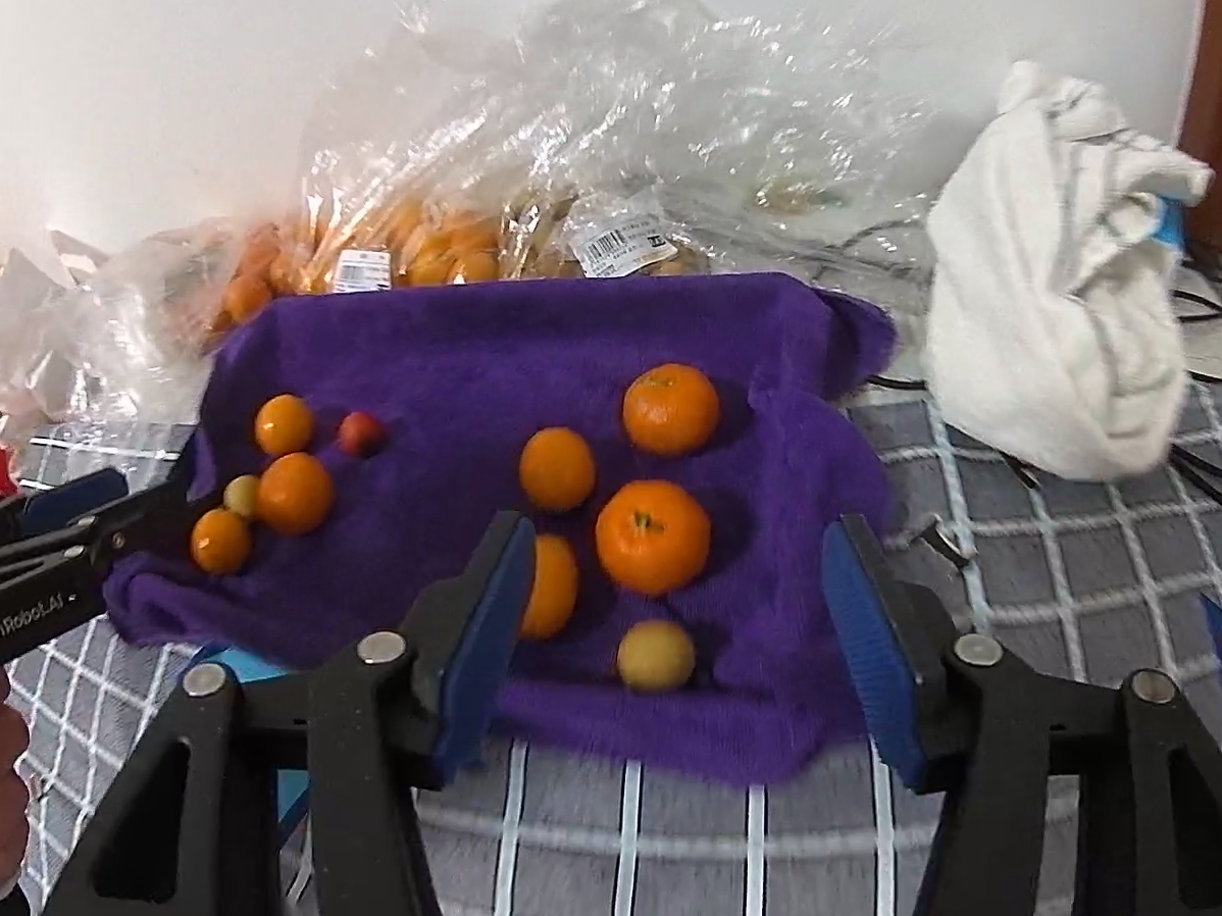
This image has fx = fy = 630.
Question: To reach the white cloth @ column 1054, row 338 from the image centre, should the gripper move away from or towards the image's right edge?
Answer: Towards.

Question: Hooking the white cloth @ column 1054, row 338 and towing it rightward across the picture would take it which way, away from the centre or toward the centre?
Answer: Away from the centre.

